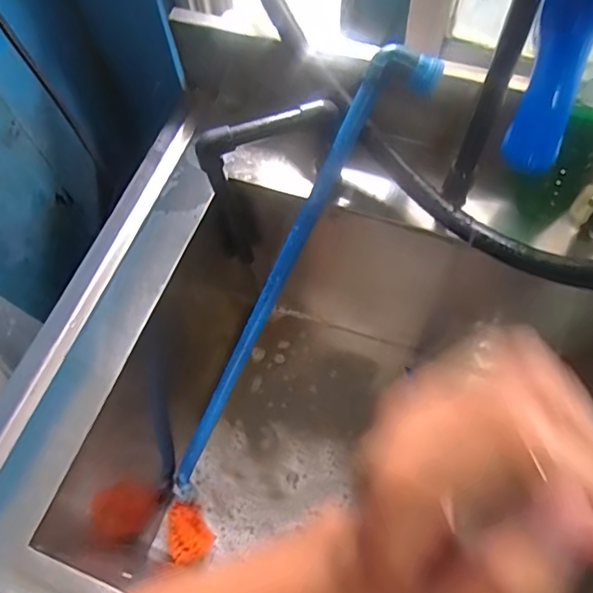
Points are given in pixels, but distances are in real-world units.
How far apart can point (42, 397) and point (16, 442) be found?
4.6cm

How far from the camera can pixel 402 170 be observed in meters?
0.54

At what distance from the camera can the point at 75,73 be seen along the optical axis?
0.71 meters

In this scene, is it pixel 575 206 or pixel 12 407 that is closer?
pixel 12 407

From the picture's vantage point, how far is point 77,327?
1.763 ft

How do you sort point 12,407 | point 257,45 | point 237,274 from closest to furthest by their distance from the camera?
point 12,407 < point 257,45 < point 237,274

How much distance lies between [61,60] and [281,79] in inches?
11.62

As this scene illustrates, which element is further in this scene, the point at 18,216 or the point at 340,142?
the point at 18,216

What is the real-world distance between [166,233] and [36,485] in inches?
11.01

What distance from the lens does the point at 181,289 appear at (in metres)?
0.66

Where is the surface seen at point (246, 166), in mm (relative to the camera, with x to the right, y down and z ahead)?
(-58, -153, 610)

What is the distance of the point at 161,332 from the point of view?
66.2 centimetres

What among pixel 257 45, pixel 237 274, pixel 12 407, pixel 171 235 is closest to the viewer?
pixel 12 407

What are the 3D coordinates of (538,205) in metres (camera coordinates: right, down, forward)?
(0.254, -0.096, 0.547)

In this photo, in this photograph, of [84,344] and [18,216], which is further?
[18,216]

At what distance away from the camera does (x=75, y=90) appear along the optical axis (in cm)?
72.1

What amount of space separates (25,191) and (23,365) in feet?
0.90

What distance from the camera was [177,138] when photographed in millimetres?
632

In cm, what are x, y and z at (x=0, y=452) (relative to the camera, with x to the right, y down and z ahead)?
(-27.9, 14.7, 48.9)

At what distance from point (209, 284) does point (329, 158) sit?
0.834 feet

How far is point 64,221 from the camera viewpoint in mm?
754

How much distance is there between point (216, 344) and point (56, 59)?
1.449 feet

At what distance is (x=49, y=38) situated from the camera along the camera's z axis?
0.67 m
